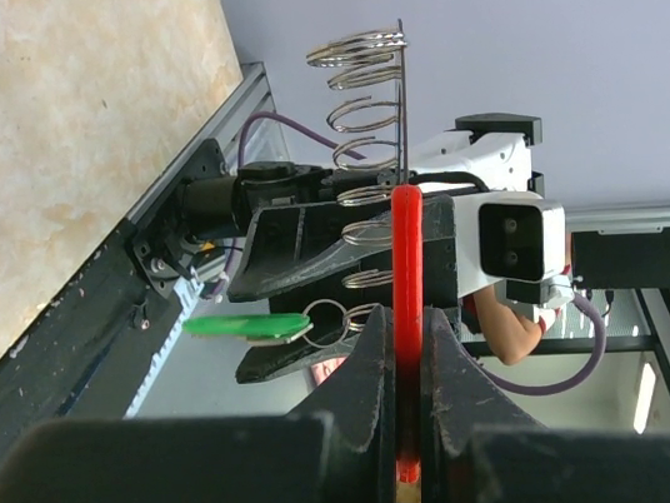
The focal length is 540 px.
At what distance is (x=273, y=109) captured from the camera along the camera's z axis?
816 millimetres

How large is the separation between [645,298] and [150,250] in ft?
13.936

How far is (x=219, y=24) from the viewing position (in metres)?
0.673

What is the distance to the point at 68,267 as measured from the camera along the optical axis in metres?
0.424

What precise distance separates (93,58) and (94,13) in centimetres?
3.8

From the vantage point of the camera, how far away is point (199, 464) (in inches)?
1.32

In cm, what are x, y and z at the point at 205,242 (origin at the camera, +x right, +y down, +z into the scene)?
(-13.0, -1.0, 57.7)

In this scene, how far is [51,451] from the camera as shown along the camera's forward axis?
0.116 ft

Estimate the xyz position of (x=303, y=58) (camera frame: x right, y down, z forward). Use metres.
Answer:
(-0.043, -0.272, 0.764)

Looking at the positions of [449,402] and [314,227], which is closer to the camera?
[449,402]

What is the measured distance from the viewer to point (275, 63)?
2.544 ft

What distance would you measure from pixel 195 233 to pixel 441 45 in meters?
0.417

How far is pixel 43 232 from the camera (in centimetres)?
40.3

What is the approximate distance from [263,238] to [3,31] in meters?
0.251

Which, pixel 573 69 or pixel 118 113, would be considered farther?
pixel 573 69

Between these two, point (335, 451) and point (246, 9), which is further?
point (246, 9)

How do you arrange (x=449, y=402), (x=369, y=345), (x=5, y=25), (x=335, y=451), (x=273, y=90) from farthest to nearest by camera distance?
(x=273, y=90) → (x=5, y=25) → (x=369, y=345) → (x=449, y=402) → (x=335, y=451)

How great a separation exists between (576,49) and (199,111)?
0.501 metres

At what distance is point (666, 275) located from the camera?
3.142ft

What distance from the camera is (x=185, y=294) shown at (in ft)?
1.856

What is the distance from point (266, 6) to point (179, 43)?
0.620 ft

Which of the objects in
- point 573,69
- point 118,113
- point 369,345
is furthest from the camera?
point 573,69

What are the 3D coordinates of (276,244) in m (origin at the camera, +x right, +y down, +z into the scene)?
(-0.026, -0.003, 0.259)
